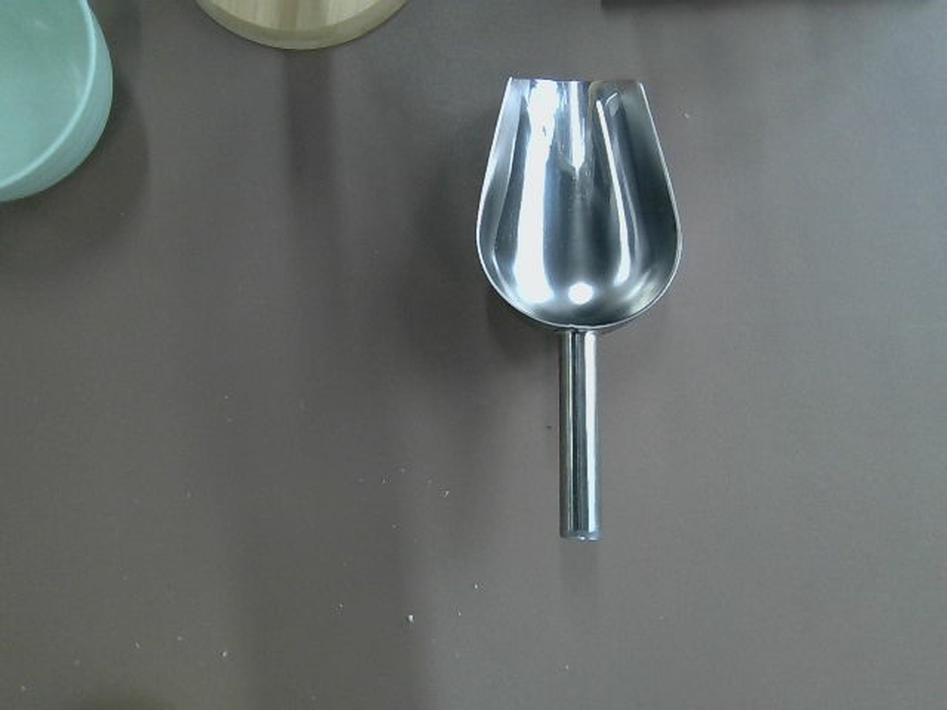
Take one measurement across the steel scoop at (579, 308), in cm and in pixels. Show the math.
Real size: about 23.4 cm
Edge pixels: (579, 82), (579, 539)
Size in pixels = 539 - 82 = 457 px
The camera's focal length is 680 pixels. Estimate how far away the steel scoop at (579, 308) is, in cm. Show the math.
Depth = focal length * real size / size in pixels = 680 * 23.4 / 457 = 34.8 cm
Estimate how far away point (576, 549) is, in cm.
35.5
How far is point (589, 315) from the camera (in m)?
0.331
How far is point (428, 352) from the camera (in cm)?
36.4
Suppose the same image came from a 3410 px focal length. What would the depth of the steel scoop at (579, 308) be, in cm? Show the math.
Depth = focal length * real size / size in pixels = 3410 * 23.4 / 457 = 174.6 cm
